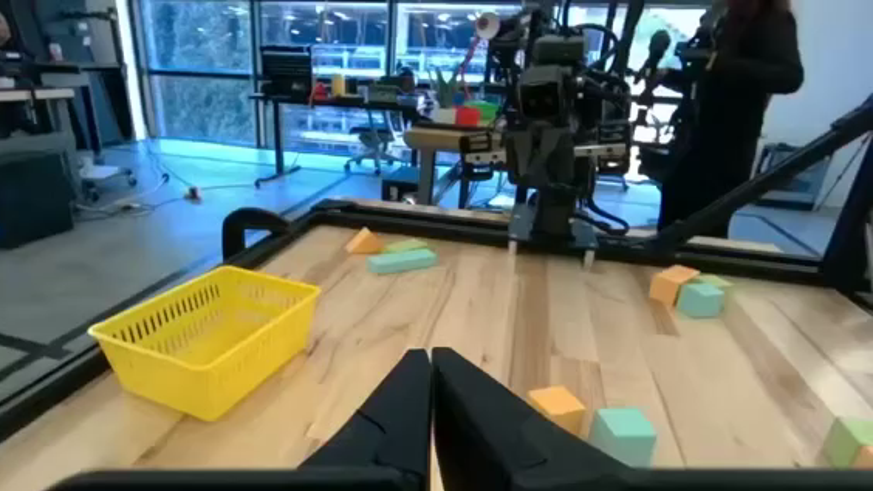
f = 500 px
Toward the light green block near (850, 434): must the orange block near (554, 401) shift left or right in the frame? Answer in JSON. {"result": "right"}
Going from the light blue cube near (623, 434) to the orange block near (554, 401), what are the camera-frame left/right, up/down and forward/back distances? I need it in cm. Count right and up and forward as positive. Answer in JSON. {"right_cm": -3.4, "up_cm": 1.4, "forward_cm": 3.0}
